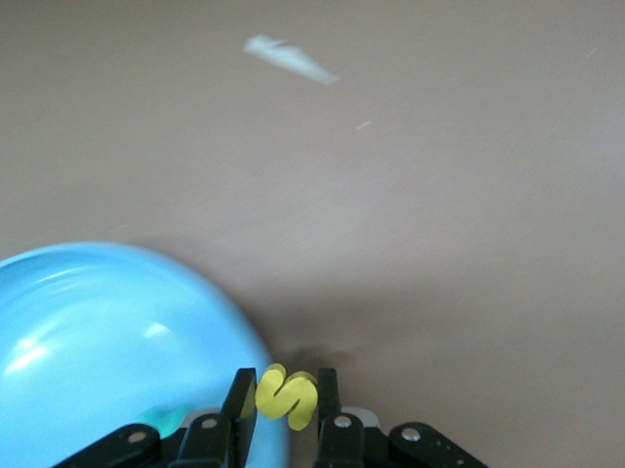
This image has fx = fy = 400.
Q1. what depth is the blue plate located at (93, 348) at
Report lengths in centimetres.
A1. 21.1 cm

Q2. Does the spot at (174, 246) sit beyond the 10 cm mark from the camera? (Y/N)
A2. Y

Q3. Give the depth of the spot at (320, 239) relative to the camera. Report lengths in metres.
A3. 0.222 m

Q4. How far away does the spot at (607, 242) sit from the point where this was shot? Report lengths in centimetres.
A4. 22.0 cm

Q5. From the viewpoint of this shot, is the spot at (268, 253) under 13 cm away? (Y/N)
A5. N

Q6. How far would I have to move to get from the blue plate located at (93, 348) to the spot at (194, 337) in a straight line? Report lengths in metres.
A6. 0.056 m

